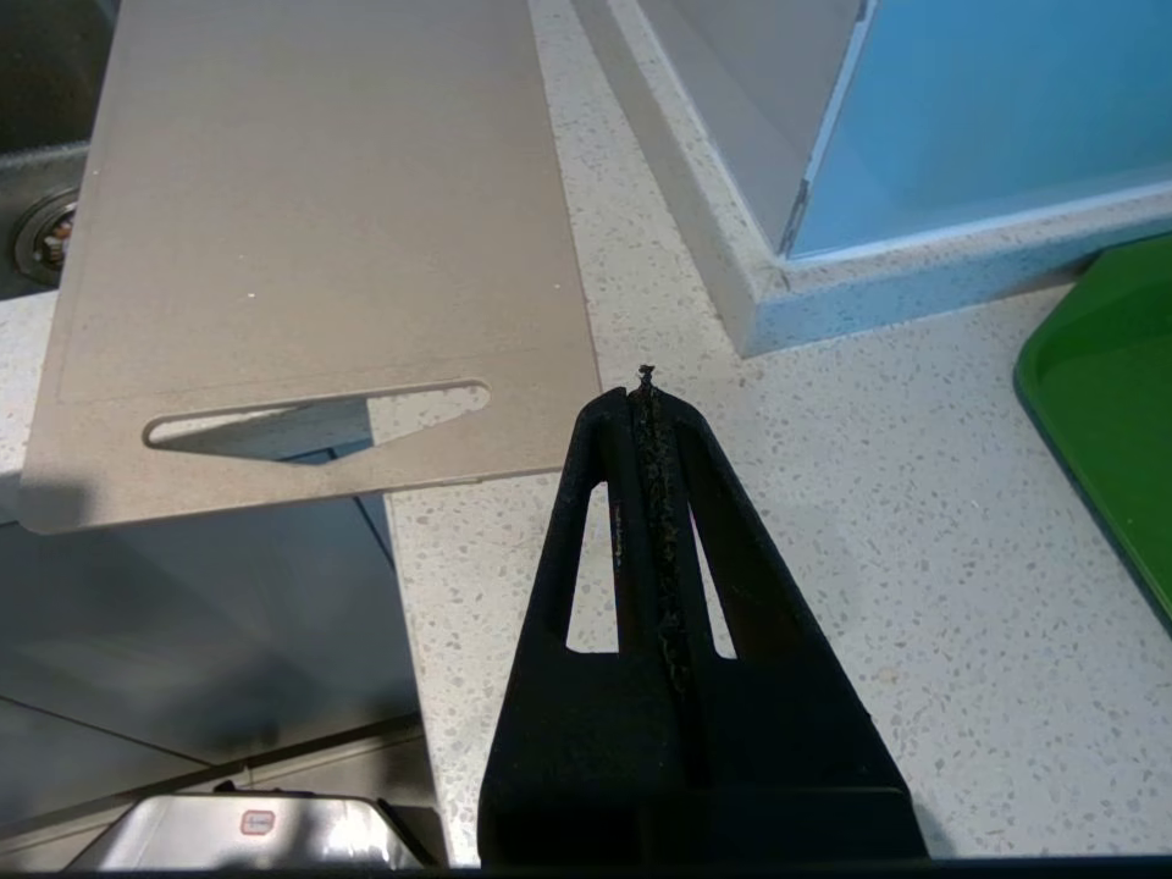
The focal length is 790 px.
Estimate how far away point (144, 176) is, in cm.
42.0
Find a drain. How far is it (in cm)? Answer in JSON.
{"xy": [42, 236], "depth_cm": 67.6}
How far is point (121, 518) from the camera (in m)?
0.333
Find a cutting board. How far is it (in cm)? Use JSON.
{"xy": [324, 258], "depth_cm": 39.7}
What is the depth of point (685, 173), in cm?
39.2
